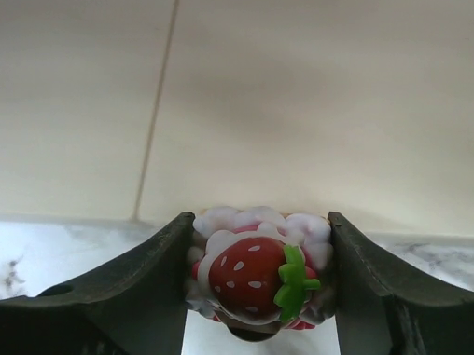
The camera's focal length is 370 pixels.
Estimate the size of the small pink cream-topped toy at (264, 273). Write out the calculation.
True size ~ 4.7 cm
Endpoints: (190, 273), (333, 273)
Size in the image = 333 - 190 = 143 px
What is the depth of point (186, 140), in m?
0.19
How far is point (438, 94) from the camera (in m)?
0.18
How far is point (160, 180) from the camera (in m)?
0.18
